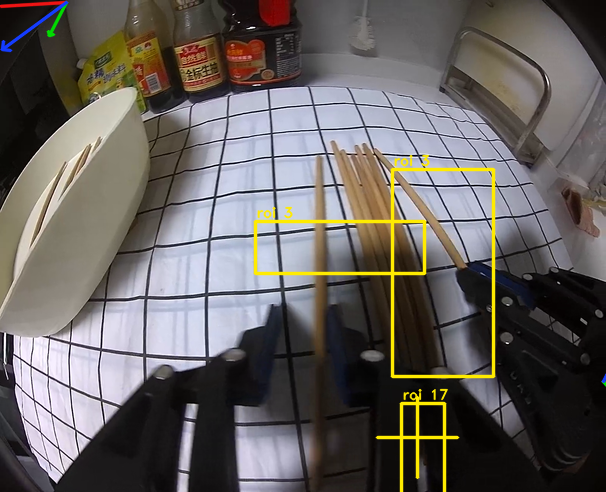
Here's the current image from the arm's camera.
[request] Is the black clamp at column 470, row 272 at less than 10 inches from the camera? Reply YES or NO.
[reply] YES
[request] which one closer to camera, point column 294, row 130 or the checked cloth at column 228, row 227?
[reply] The checked cloth at column 228, row 227
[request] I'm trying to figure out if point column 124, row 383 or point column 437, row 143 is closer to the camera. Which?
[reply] Point column 124, row 383
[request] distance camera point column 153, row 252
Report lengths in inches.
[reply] 5.7 inches
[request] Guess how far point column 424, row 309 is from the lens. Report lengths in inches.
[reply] 5.1 inches
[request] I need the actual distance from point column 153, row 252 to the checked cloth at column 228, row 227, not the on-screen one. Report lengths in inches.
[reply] 2.4 inches
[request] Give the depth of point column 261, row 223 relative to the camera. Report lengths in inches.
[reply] 6.2 inches
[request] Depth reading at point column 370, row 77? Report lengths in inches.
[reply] 11.8 inches
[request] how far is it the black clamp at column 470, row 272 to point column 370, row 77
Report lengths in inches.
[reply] 14.3 inches
